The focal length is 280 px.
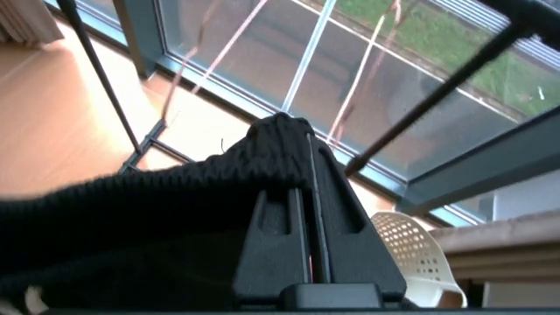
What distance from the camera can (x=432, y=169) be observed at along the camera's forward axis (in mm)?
1335

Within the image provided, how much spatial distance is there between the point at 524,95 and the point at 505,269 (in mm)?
669

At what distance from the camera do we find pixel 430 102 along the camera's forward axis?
411 mm

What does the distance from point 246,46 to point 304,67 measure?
26.8cm

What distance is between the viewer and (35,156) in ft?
4.12

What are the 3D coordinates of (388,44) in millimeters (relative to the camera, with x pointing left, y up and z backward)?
(-356, 370, -915)

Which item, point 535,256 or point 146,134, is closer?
point 535,256

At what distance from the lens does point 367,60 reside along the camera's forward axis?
1.01 meters

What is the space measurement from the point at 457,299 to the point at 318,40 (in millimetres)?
1093

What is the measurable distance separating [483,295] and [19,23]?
254.3 centimetres

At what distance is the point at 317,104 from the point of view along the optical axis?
1318 millimetres

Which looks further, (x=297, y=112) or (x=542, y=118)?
(x=297, y=112)

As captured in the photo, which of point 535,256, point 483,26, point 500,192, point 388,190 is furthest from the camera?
point 388,190

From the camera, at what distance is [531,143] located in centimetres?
86.6

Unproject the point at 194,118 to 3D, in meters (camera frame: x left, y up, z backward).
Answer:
(0.425, 0.203, -1.448)

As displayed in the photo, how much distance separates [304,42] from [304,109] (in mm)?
386

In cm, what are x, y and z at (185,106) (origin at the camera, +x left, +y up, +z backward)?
(47.5, 26.8, -146.2)

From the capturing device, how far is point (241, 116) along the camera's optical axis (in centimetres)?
150.5

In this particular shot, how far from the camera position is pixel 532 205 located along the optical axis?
1162mm

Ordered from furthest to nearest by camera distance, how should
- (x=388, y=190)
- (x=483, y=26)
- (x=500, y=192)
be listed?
(x=388, y=190) → (x=500, y=192) → (x=483, y=26)

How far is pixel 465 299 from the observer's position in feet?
3.31

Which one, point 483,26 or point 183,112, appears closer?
point 483,26

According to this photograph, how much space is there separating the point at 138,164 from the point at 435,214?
1.50m
